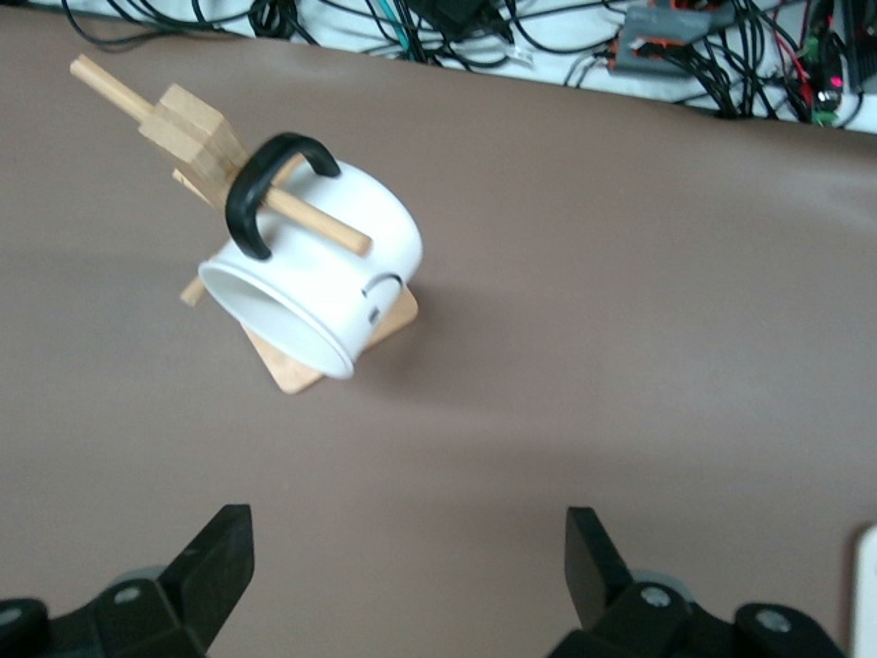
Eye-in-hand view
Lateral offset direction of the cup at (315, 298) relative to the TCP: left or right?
Left.

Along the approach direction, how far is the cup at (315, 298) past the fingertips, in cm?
About 9.6 cm.

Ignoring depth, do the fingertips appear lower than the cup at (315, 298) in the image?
Yes.

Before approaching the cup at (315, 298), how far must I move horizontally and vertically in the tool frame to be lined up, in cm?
Left 5.0 cm, up 7.2 cm.

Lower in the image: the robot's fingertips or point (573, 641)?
Point (573, 641).

